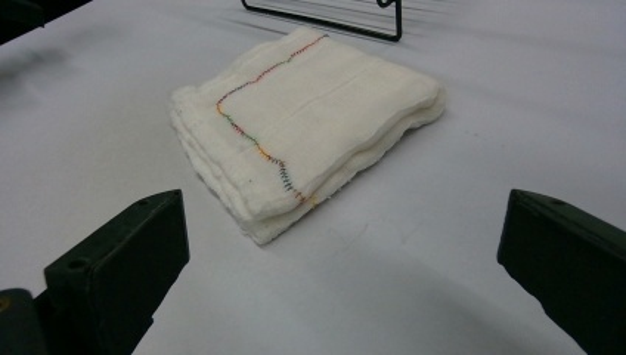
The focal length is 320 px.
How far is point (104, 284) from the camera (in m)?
0.06
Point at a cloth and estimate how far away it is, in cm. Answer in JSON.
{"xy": [298, 117], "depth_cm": 18.7}
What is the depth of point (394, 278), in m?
0.14
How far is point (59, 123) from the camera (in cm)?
28.0
